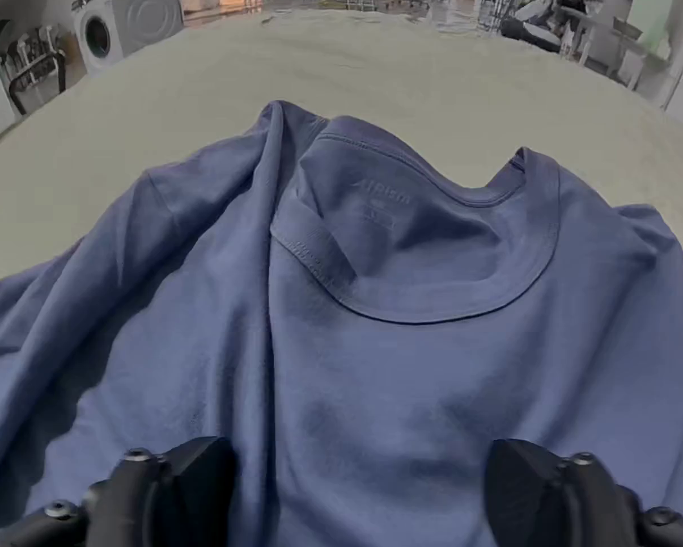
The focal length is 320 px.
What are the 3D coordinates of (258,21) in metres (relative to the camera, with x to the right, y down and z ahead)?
(-0.192, -0.564, 0.571)

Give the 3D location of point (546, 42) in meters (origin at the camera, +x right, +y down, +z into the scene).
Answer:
(2.126, -2.556, 2.432)

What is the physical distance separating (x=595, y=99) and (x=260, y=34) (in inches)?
22.22

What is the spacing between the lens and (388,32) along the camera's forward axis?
451mm

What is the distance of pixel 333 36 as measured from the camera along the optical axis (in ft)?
1.361

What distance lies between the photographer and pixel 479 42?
479 mm

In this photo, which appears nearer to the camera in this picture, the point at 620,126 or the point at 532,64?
the point at 620,126

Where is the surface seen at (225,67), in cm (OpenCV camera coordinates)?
(-14.5, -25.5, 33.4)

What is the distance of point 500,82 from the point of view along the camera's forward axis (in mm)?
308

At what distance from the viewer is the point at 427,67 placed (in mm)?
314

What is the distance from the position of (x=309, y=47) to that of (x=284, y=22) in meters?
0.281

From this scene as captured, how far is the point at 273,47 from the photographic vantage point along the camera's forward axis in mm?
381

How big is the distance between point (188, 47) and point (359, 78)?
0.410 meters

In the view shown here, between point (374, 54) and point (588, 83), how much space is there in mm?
451

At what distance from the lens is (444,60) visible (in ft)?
1.123

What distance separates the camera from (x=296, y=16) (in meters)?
0.599

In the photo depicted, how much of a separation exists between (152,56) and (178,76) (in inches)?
10.25

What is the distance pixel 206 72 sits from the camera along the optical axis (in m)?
0.330

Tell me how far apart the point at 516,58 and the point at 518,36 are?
339.0 centimetres
